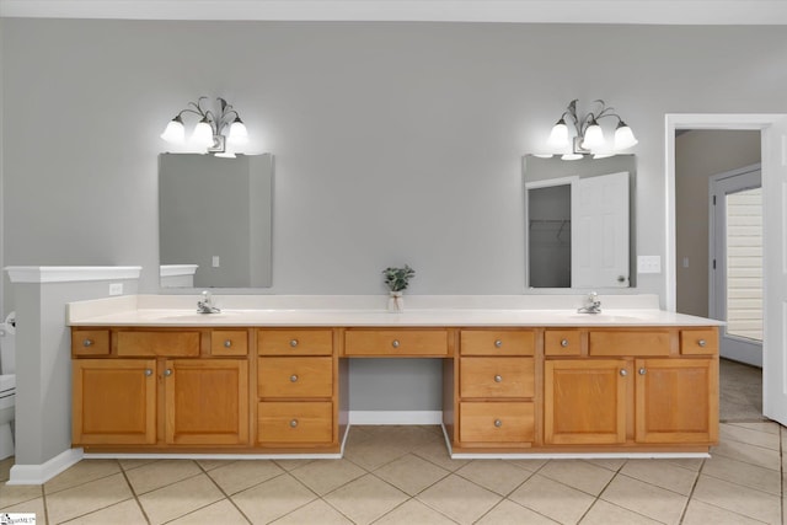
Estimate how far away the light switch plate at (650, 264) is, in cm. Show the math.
Edge pixels: (636, 264), (661, 264)
Physical size ≈ 16.4 cm
Apparent size = 661 - 636 = 25 px
Focal length ≈ 390 px
Depth = focal length · physical size / apparent size = 390 · 16.4 / 25 = 255.8 cm
